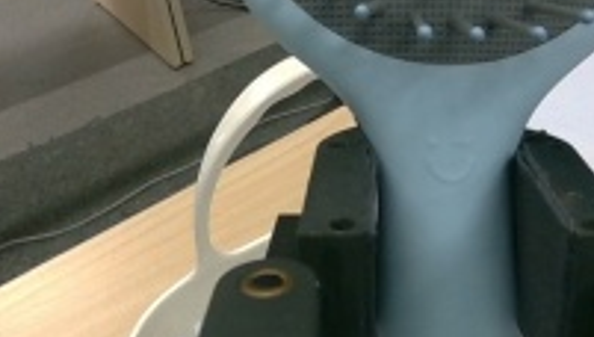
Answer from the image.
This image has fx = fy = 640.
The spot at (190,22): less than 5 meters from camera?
yes

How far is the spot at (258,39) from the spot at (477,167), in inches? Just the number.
72.3

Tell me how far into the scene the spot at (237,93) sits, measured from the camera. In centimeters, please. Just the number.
169.1

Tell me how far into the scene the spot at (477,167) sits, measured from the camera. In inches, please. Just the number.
3.6

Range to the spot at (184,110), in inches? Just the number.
65.1

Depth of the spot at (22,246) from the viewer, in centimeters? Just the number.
136.4

